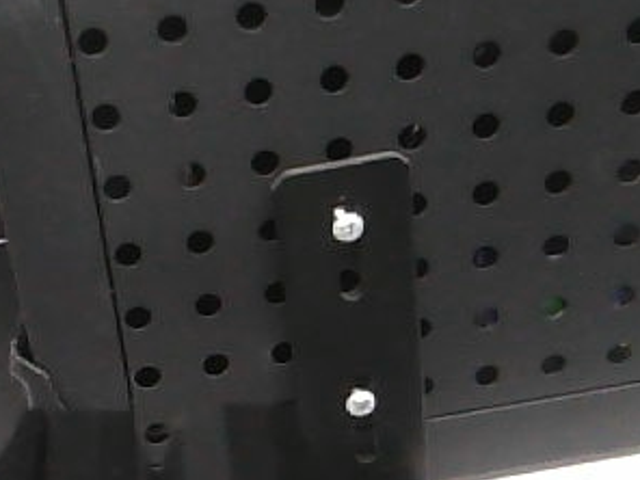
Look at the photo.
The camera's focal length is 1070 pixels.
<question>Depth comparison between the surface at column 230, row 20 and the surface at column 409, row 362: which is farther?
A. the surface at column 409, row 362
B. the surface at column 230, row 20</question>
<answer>A. the surface at column 409, row 362</answer>
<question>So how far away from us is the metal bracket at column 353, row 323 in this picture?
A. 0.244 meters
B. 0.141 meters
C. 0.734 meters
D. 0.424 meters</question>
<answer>A. 0.244 meters</answer>
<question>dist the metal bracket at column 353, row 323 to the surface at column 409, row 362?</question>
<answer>0.018 meters</answer>
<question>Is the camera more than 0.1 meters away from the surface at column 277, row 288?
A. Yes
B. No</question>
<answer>A. Yes</answer>
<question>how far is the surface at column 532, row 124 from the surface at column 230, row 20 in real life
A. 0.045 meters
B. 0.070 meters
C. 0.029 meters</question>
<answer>B. 0.070 meters</answer>
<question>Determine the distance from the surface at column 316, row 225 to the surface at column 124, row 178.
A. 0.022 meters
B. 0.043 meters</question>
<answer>B. 0.043 meters</answer>
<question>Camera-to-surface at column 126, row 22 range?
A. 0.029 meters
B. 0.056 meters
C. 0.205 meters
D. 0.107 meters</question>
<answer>C. 0.205 meters</answer>
